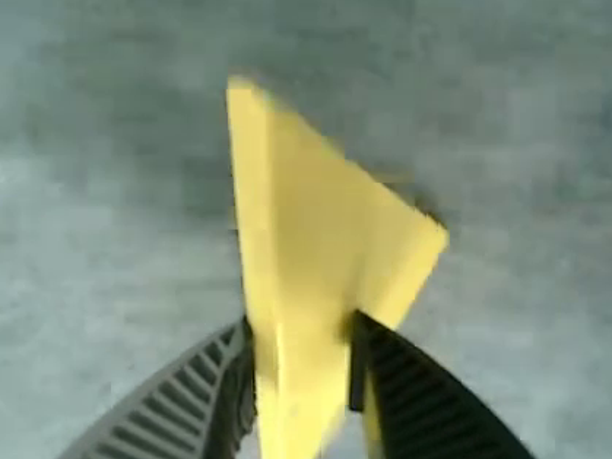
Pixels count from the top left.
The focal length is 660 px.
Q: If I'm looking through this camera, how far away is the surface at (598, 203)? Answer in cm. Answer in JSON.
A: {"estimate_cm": 12.9}
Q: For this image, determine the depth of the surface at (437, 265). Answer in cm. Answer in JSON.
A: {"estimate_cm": 13.2}
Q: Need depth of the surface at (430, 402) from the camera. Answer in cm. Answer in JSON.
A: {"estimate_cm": 9.9}
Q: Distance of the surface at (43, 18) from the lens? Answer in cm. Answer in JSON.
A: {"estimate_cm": 10.3}
